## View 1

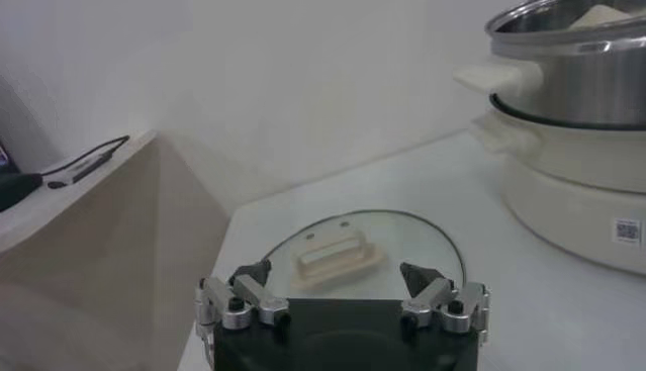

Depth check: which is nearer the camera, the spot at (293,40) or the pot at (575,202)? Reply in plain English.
Comparing how far the spot at (293,40) and the pot at (575,202) are from the camera, the nearer is the pot at (575,202).
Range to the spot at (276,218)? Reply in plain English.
The distance between the lens and the spot at (276,218) is 0.593 m.
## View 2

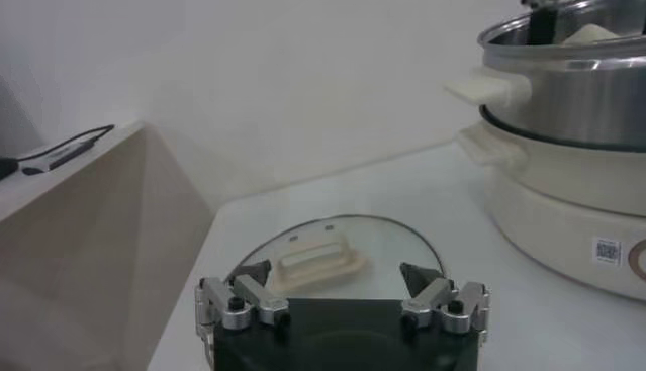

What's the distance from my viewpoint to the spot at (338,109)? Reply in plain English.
In camera coordinates, the spot at (338,109) has a depth of 0.609 m.
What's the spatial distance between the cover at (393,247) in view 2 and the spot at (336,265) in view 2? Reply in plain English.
A string stretched from the cover at (393,247) in view 2 to the spot at (336,265) in view 2 would measure 0.091 m.
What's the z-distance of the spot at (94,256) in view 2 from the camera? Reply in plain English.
The camera is separated from the spot at (94,256) in view 2 by 0.741 m.
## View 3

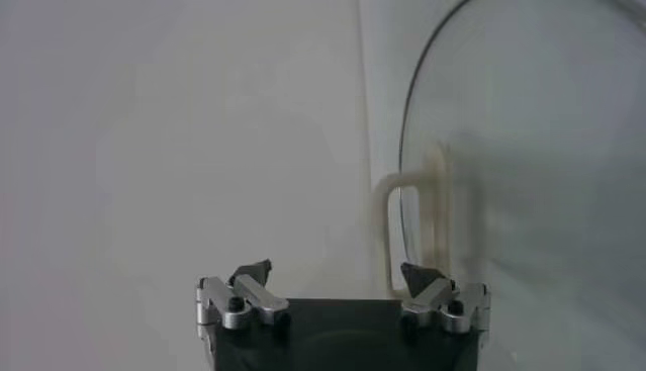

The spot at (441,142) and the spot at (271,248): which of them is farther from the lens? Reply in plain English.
Between the spot at (271,248) and the spot at (441,142), the one that lies farther from the camera is the spot at (271,248).
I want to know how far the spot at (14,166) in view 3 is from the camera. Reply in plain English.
Relative to the camera, the spot at (14,166) in view 3 sits at a depth of 0.466 m.
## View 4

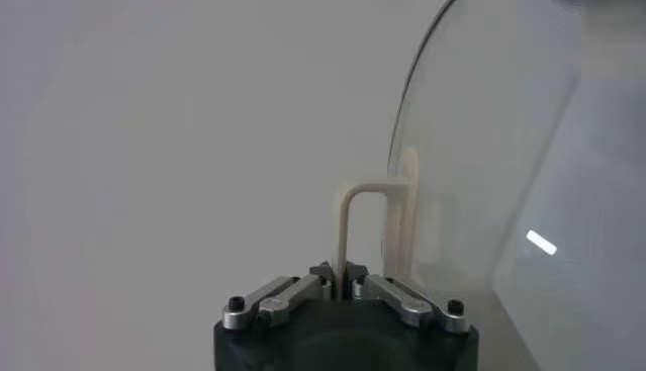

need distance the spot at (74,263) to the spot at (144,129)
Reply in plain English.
The segment joining the spot at (74,263) and the spot at (144,129) has a length of 0.301 m.
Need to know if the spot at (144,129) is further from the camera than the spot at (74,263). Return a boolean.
False
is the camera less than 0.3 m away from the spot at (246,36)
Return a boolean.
False
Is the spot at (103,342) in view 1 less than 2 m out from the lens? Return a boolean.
True
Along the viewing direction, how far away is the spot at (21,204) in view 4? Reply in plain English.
The estimated depth of the spot at (21,204) in view 4 from the camera is 0.571 m.
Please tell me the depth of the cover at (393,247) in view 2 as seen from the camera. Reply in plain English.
The cover at (393,247) in view 2 sits 0.426 m from the camera.
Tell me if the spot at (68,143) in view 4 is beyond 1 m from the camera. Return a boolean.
False
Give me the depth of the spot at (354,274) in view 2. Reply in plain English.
The distance between the lens and the spot at (354,274) in view 2 is 0.403 m.
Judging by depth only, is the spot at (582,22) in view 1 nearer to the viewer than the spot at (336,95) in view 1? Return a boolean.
True
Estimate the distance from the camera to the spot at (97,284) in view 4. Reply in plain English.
From where the picture was taken, the spot at (97,284) in view 4 is about 0.625 m away.
